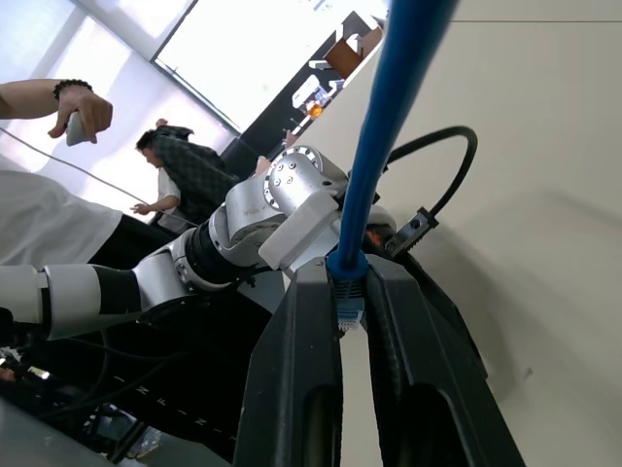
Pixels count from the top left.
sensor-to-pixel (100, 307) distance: 35.0 centimeters
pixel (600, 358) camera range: 18.0 centimeters
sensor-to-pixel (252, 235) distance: 31.6 centimeters
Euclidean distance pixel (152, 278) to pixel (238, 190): 13.5 centimeters
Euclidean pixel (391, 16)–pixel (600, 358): 20.7 centimeters
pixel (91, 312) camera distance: 34.4 centimeters
